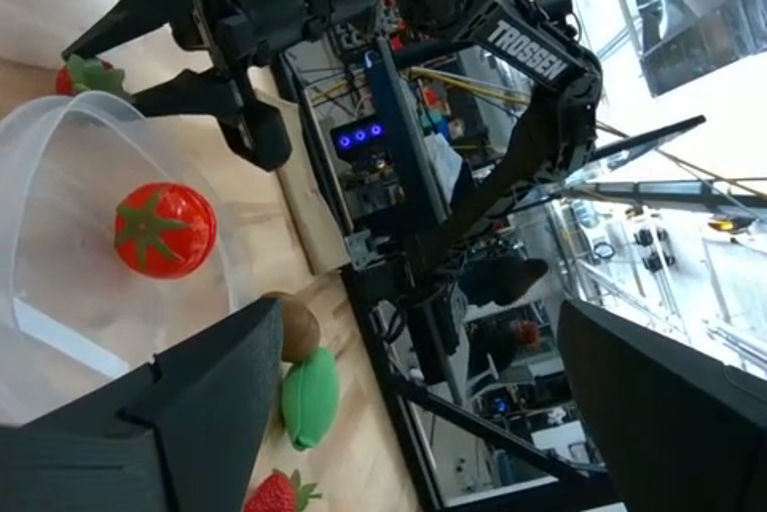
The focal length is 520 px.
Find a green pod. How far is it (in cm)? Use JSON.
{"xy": [310, 402], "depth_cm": 38.7}
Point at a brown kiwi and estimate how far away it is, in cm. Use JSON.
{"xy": [302, 330], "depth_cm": 40.2}
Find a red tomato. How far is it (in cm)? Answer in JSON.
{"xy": [165, 243], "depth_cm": 26.0}
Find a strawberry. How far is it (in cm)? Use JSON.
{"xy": [273, 488], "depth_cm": 32.1}
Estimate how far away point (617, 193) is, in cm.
405.9
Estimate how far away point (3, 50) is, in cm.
25.9
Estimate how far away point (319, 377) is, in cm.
40.2
